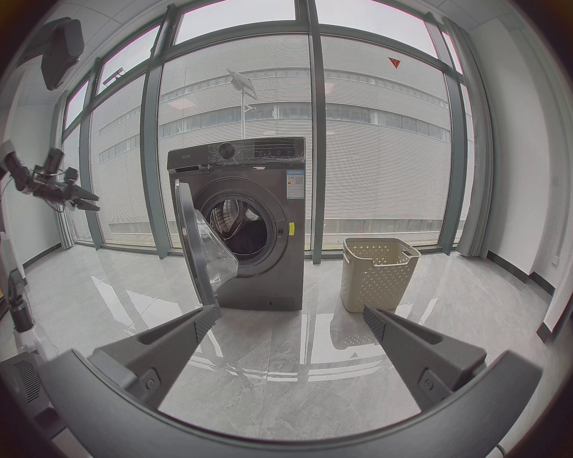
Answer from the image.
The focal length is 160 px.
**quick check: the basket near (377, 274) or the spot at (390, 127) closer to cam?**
Between the basket near (377, 274) and the spot at (390, 127), the one closer to the camera is the basket near (377, 274).

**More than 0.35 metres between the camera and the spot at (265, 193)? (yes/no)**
yes

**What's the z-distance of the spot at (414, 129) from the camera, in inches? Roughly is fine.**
The spot at (414, 129) has a depth from the camera of 38 inches.

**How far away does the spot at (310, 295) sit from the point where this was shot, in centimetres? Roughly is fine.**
Measured from the camera, the spot at (310, 295) is 92 centimetres away.

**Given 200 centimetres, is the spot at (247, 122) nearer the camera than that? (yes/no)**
yes

